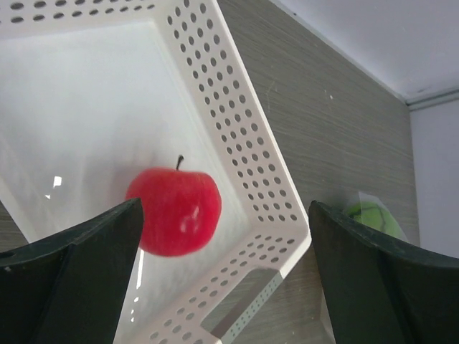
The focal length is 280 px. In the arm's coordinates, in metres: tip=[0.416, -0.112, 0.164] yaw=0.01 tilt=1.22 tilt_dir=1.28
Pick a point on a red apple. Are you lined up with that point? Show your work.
Red apple: pixel (181, 200)
Spot straight below the gripper: (171, 212)
Error right in the image ≈ 0.006 m
Error up in the image ≈ 0.009 m
Image right, in the arm's axes = (cos(yaw), sin(yaw)) = (cos(0.01), sin(0.01)) = (1.000, 0.010)
Image up, in the arm's axes = (-sin(yaw), cos(yaw)) = (-0.010, 1.000)
Move = error right · image right + error up · image up = 0.006 · (1.000, 0.010) + 0.009 · (-0.010, 1.000) = (0.006, 0.009) m
Target = tip + move = (0.416, -0.112) + (0.006, 0.009) = (0.422, -0.103) m
Distance to move = √(0.006² + 0.009²) = 0.011 m
Lined up (within 0.02 m)? 0.011 < 0.02, so yes
